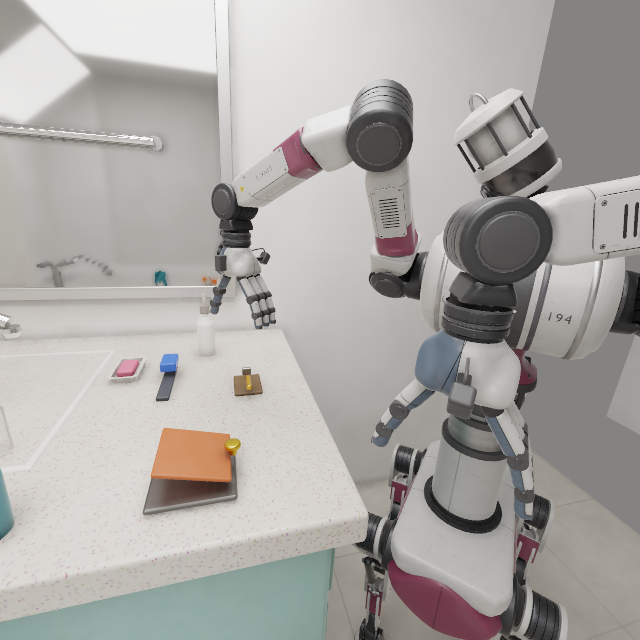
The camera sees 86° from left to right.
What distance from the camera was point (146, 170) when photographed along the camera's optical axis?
102.8 centimetres

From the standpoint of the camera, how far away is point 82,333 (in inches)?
45.19

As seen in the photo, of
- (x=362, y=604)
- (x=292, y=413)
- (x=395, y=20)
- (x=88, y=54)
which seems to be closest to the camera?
(x=292, y=413)

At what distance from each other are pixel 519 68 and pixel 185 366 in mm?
1569

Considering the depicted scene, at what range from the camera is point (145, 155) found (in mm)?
1016

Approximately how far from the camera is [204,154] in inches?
41.52

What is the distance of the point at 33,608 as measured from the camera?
16.91 inches

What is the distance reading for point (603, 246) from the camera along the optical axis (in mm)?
263

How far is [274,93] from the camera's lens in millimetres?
1077

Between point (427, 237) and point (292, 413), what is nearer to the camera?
point (292, 413)

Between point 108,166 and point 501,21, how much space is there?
1.397 metres

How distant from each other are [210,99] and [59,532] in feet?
3.592

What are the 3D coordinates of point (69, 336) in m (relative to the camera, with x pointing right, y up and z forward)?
(-0.837, -0.055, 1.140)

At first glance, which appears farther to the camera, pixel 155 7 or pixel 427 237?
pixel 427 237

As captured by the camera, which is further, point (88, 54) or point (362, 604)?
point (362, 604)

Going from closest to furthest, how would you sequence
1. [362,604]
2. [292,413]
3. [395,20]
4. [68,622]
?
[68,622], [292,413], [395,20], [362,604]

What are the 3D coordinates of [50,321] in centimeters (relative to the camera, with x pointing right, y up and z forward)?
(-87.8, -0.5, 111.2)

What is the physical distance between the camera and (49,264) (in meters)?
1.038

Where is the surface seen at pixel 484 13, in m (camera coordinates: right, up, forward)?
(0.562, 1.048, 1.167)

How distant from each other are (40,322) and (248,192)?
942mm

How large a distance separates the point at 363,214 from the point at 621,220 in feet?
3.507

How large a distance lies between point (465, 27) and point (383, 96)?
105.6cm

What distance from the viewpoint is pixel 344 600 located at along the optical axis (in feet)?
3.902
